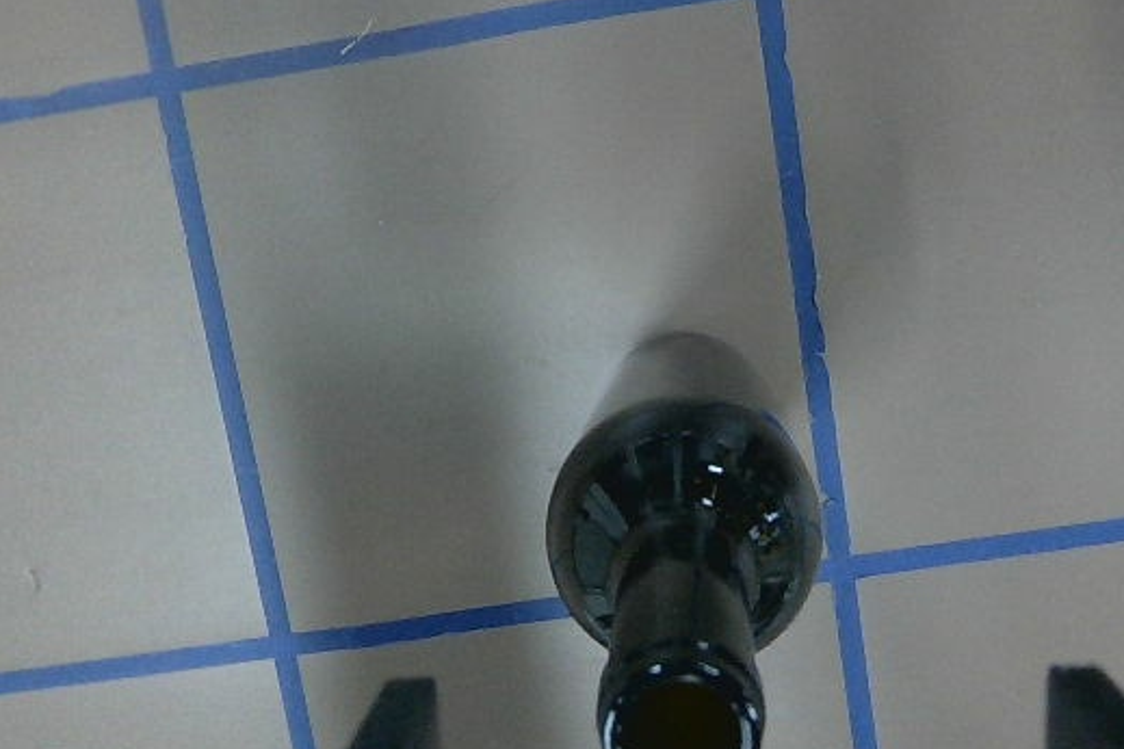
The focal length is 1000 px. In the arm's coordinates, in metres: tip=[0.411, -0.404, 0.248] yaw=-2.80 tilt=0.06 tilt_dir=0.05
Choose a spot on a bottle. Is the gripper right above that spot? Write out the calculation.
Bottle: at (681, 540)
Going straight down, the gripper lands at: (736, 674)
Gap right in the picture ≈ -0.012 m
Gap up in the picture ≈ 0.006 m
Picture right, in the arm's axes = (cos(yaw), sin(yaw)) = (cos(-2.80), sin(-2.80)) = (-0.942, -0.335)
Picture up, in the arm's axes = (-sin(yaw), cos(yaw)) = (0.335, -0.942)
Move = gap right · picture right + gap up · picture up = -0.012 · (-0.942, -0.335) + 0.006 · (0.335, -0.942) = (0.013, -0.002) m
Target = tip + move = (0.411, -0.404) + (0.013, -0.002) = (0.424, -0.406) m
Distance to move = √(0.013² + (-0.002)²) = 0.013 m
Lined up (within 0.02 m)? 0.013 < 0.02, so yes
